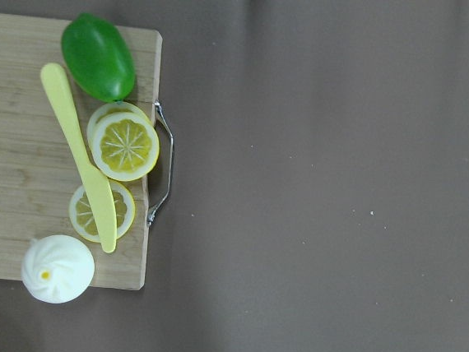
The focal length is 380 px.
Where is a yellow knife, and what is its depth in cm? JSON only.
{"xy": [53, 77], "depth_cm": 33.6}
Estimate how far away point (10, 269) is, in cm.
35.2
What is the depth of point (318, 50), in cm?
36.8
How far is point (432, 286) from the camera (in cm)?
39.0
